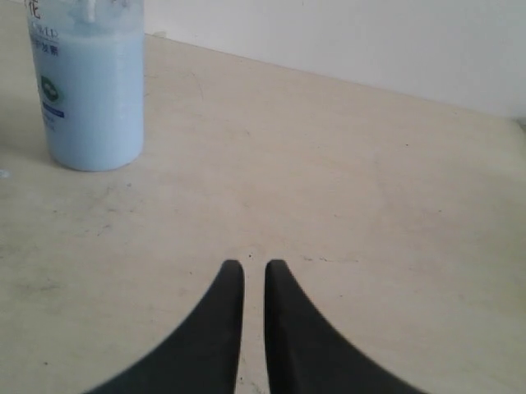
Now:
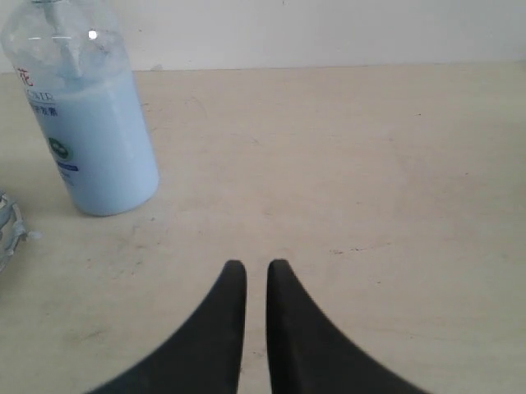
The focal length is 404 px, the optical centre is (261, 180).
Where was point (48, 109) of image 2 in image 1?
[50, 47]
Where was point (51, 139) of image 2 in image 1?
[44, 78]
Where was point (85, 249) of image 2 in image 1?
[53, 199]
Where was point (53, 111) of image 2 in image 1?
[55, 50]
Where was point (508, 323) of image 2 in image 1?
[453, 360]
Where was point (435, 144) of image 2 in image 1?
[416, 176]
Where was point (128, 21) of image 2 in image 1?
out of view
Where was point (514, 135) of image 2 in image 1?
[488, 185]
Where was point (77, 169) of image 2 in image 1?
[63, 116]
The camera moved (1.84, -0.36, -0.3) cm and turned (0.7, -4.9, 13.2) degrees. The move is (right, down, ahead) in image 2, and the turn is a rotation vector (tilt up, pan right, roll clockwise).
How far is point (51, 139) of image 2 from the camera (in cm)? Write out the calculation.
In image 1: (44, 78)
Lens distortion: small
Corrected for the turn = (44, 78) rotated by (-0.7, 4.9, -13.2) degrees = (71, 133)
Disparity in x = 71 - 51 = 20 px
Pixels from centre = 71 - 261 = -190 px
Depth = (focal length * move right - pixels from centre * move ahead) / disparity = (404 * 1.84 - (-190) * (-0.3)) / 20 = (743.36 - 57) / 20 = 686.36 / 20 = 34.3 cm
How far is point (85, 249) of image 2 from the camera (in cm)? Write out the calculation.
In image 1: (53, 199)
Lens distortion: small
Corrected for the turn = (53, 199) rotated by (-0.7, 4.9, -13.2) degrees = (104, 245)
Disparity in x = 104 - 85 = 19 px
Pixels from centre = 104 - 261 = -157 px
Depth = (focal length * move right - pixels from centre * move ahead) / disparity = (404 * 1.84 - (-157) * (-0.3)) / 19 = (743.36 - 47.1) / 19 = 696.26 / 19 = 36.6 cm
